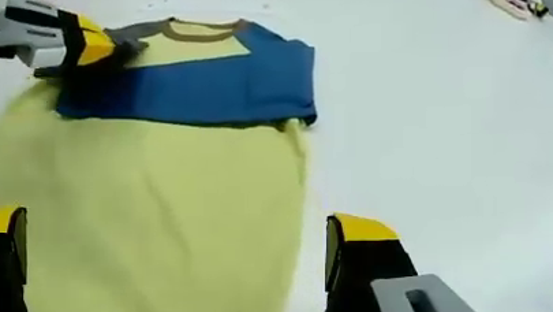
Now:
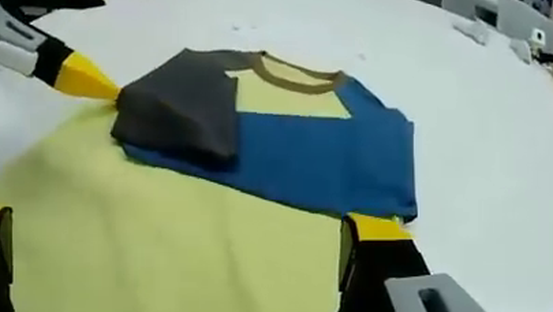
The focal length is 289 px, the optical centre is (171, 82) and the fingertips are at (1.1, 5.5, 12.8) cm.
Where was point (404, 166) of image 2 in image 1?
[303, 79]
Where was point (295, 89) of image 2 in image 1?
[199, 40]
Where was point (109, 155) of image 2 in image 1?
[47, 118]
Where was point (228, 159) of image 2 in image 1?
[141, 100]
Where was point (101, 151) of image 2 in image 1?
[40, 117]
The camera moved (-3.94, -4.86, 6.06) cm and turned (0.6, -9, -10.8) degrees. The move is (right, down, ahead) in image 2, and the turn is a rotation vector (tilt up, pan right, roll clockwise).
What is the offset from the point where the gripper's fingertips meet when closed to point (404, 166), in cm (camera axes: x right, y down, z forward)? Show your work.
In image 1: (303, 79)
Lens distortion: too large to triangulate
Depth by eye ≈ 20.3 cm
Right of the camera ≈ 22.5 cm
Down from the camera ≈ 8.1 cm
Offset = (right, down, depth) - fingertips = (22.5, 8.1, 20.3) - (1.1, 5.5, 12.8) = (21.4, 2.6, 7.5) cm
Would closing now pinch that exact spot? no
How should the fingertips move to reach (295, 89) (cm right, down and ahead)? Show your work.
In image 1: (199, 40)
Lens distortion: too large to triangulate
Depth by eye ≈ 33.8 cm
Right of the camera ≈ 15.5 cm
Down from the camera ≈ 0.9 cm
Offset = (right, down, depth) - fingertips = (15.5, 0.9, 33.8) - (1.1, 5.5, 12.8) = (14.4, -4.6, 21.0) cm
Would closing now pinch that exact spot? no
